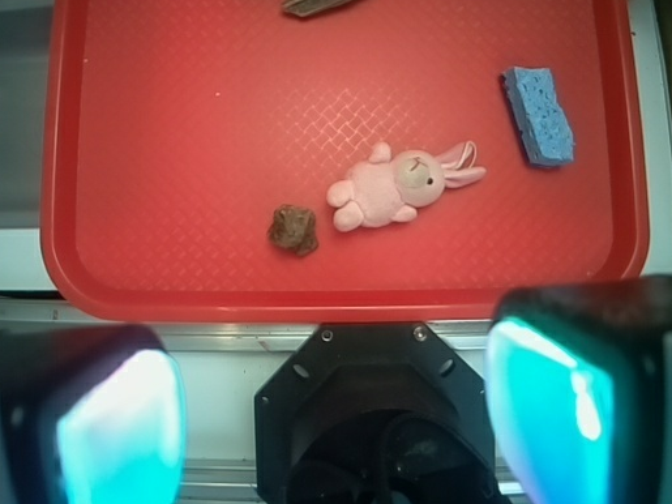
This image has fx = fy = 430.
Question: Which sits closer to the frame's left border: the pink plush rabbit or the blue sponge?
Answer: the pink plush rabbit

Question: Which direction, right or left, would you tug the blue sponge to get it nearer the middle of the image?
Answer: left

